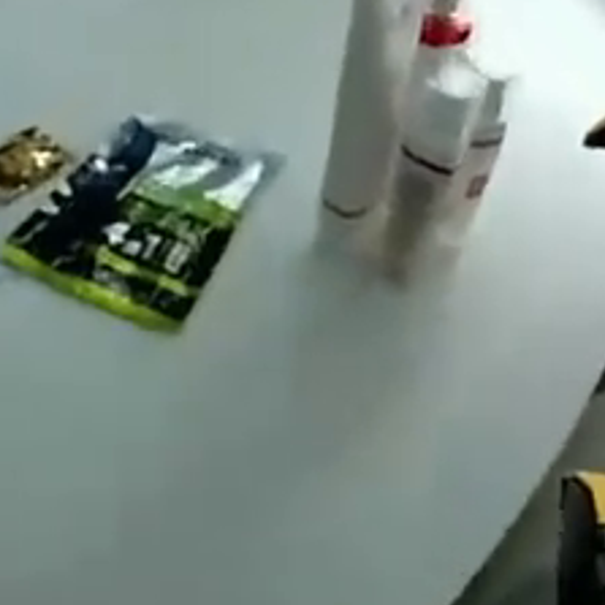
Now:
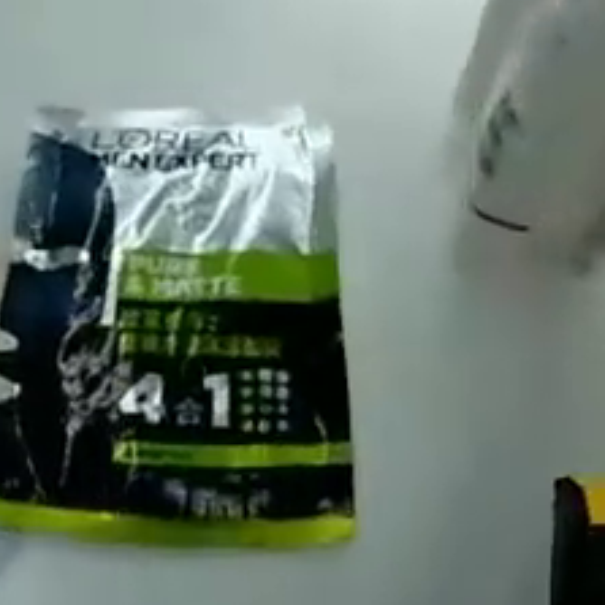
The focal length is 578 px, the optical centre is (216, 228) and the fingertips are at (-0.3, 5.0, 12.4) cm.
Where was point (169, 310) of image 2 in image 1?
[150, 205]
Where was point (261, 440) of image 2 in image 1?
[161, 272]
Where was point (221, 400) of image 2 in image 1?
[151, 247]
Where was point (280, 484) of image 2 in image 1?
[158, 294]
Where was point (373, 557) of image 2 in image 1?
[187, 347]
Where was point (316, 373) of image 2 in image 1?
[203, 255]
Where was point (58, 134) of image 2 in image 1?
[143, 121]
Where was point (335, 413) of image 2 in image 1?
[200, 275]
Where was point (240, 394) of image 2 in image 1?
[161, 248]
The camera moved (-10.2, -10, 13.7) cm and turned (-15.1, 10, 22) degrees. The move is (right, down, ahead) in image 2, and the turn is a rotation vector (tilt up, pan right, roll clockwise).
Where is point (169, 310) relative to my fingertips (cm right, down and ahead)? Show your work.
Same point in image 1: (150, 205)
Lens distortion: small
Corrected for the turn = (150, 205) rotated by (15.1, -10, -22) degrees = (7, 96)
Parallax in y = 96 − 310 = -214 px
Pixels from centre = 96 − 228 = -132 px
Depth = (focal length × move down − pixels from centre × move ahead) ÷ parallax = (578 × (-10) − (-132) × 13.7) ÷ (-214) = (-5780 − (-1808.4)) ÷ (-214) = -3971.6 ÷ (-214) = 18.6 cm
Right of the camera = (x − centre x) × depth ÷ focal length = (169 − 216) × 18.6 ÷ 578 = -1.5 cm
Down from the camera = (y − centre y) × depth ÷ focal length = (310 − 228) × 18.6 ÷ 578 = 2.6 cm
Offset = (right, down, depth) − fingertips = (-1.5, 2.6, 18.6) − (-0.3, 5.0, 12.4) = (-1.2, -2.4, 6.2) cm
Between the fingers? no
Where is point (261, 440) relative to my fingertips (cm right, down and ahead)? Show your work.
Same point in image 1: (161, 272)
Lens distortion: small
Corrected for the turn = (161, 272) rotated by (15.1, -10, -22) degrees = (49, 159)
Parallax in y = 159 − 440 = -281 px
Pixels from centre = 159 − 228 = -69 px
Depth = (focal length × move down − pixels from centre × move ahead) ÷ parallax = (578 × (-10) − (-69) × 13.7) ÷ (-281) = (-5780 − (-945.3)) ÷ (-281) = -4834.7 ÷ (-281) = 17.2 cm
Right of the camera ≈ 1.4 cm
Down from the camera ≈ 6.7 cm
Offset = (right, down, depth) − fingertips = (1.4, 6.7, 17.2) − (-0.3, 5.0, 12.4) = (1.7, 1.7, 4.8) cm
Between the fingers? no
